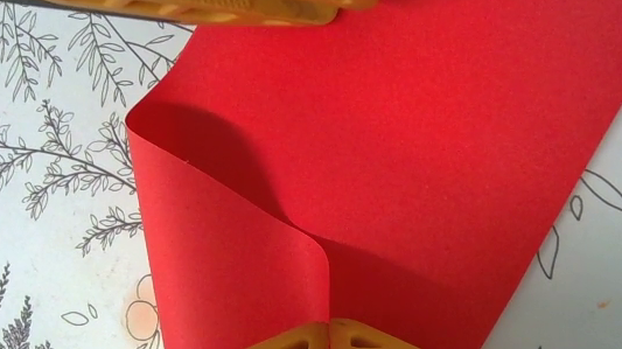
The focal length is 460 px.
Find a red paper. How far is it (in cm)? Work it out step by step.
Location: (386, 158)
Edges: (131, 145), (609, 124)
Apparent size = sqrt((609 - 131)**2 + (145 - 124)**2) = 478 px
True size ~ 10.7 cm
Distance from the camera = focal length * true size / apparent size = 460 * 10.7 / 478 = 10.3 cm
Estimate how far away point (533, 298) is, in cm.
8.5
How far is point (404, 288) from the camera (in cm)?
9.3
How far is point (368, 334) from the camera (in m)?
0.084
